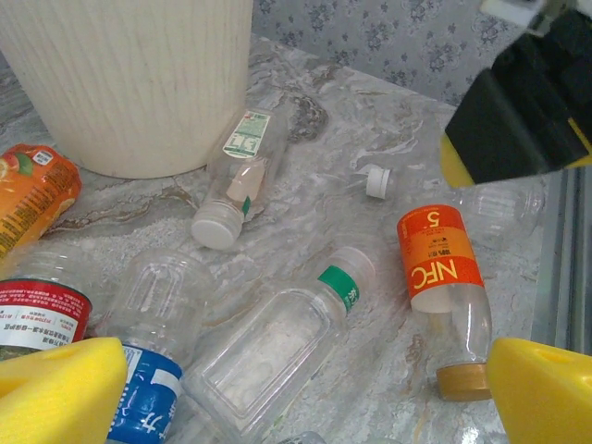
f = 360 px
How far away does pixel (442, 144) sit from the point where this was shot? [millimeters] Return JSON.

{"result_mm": 208}

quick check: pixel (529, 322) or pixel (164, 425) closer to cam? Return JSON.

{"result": "pixel (164, 425)"}

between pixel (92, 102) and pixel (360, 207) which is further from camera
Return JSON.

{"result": "pixel (360, 207)"}

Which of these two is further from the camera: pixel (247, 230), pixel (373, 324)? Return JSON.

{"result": "pixel (247, 230)"}

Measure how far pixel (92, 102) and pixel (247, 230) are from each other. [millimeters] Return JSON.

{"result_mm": 174}

